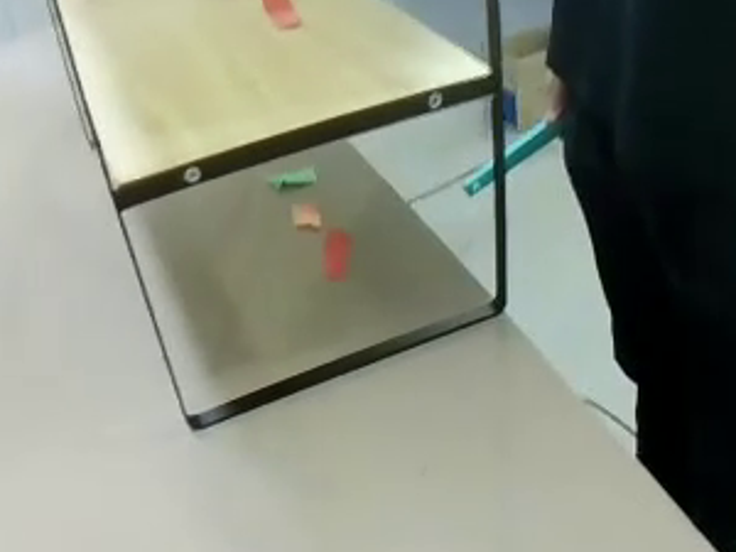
(1) Between pixel (678, 114) and pixel (570, 460), what's closest to the camera?
Solution: pixel (570, 460)
(2) Roughly how far is pixel (408, 359) from pixel (678, 114) in the actual scene? [inches]
Solution: 12.8 inches
(3) Estimate how far from the lens pixel (320, 379) is. [inches]
Solution: 20.4 inches
(4) Determine whether pixel (121, 511) is positioned at a distance of less than 40 inches from the camera.
Solution: yes
(5) closer to camera: pixel (141, 175) or pixel (276, 18)?
Solution: pixel (141, 175)
(6) Camera distance of pixel (408, 359)? [inches]
Solution: 20.8 inches
